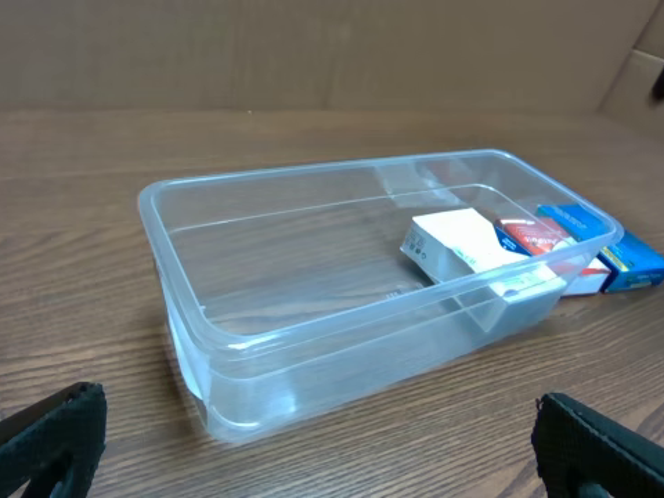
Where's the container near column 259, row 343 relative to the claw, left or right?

left

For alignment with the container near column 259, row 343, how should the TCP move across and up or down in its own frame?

left by 2 cm, down by 5 cm

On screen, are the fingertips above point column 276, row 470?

yes

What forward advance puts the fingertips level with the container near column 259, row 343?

8 cm

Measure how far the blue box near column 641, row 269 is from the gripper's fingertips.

45 cm

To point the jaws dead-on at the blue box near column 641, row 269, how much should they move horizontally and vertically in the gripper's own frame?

right by 31 cm, down by 13 cm

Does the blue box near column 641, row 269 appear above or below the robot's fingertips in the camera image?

above

